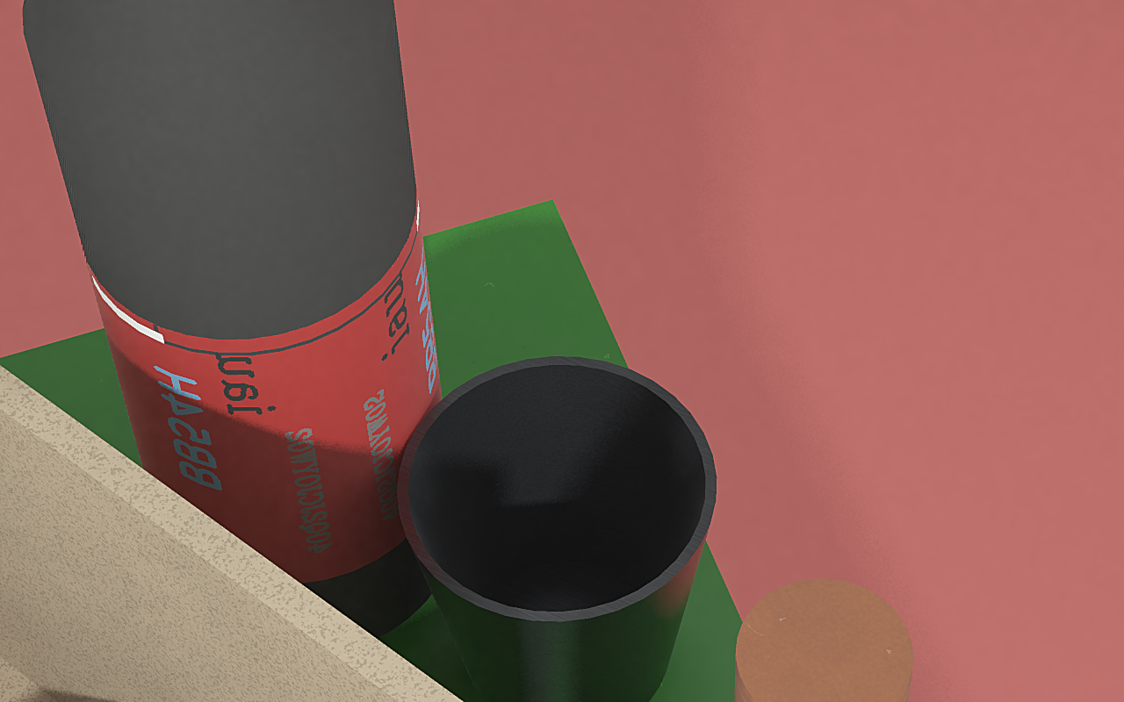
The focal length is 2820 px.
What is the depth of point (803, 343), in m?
1.923
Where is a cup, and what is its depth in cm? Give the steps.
Pixel: (559, 526)
Edge pixels: (404, 529), (708, 529)
Size in the image = 708 - 404 = 304 px
True size ~ 8.1 cm
Distance from the camera = focal length * true size / size in the image = 2820 * 8.1 / 304 = 75.1 cm
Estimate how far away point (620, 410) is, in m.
0.791
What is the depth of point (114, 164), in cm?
66.0
